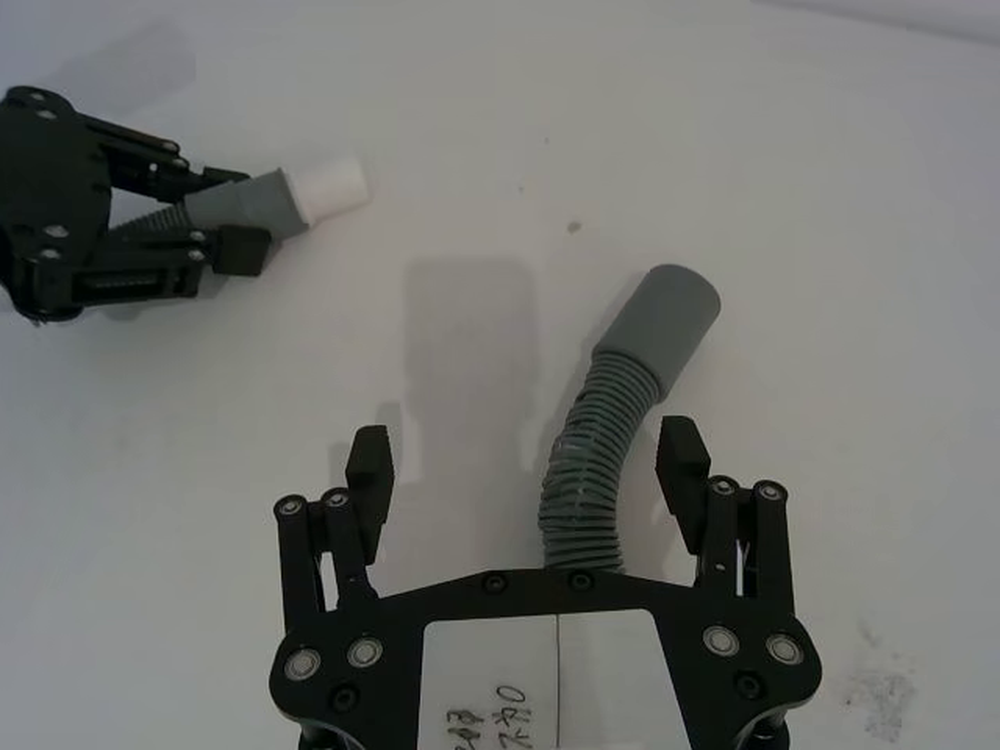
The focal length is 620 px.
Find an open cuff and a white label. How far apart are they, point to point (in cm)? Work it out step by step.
Open cuff: at (667, 317), depth ~ 18.5 cm
White label: at (547, 688), depth ~ 9.9 cm
Offset across the image ~ 8.0 cm
Depth offset = 18.5 - 9.9 = 8.6 cm
Total distance = sqrt(offset across the image**2 + depth offset**2) = sqrt(8.0**2 + 8.6**2) = 11.7 cm
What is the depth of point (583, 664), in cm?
10.2
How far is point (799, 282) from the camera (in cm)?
22.6
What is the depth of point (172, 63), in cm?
29.7
